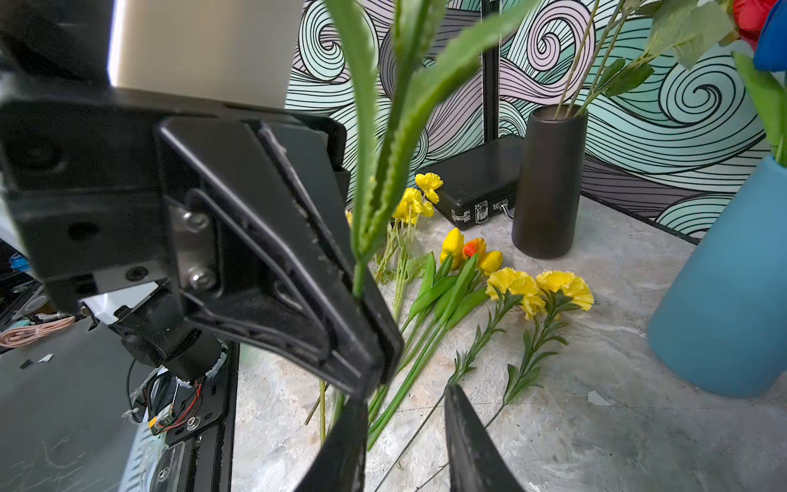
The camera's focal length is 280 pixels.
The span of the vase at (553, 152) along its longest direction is 21 cm.
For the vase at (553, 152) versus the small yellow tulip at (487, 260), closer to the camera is the vase.
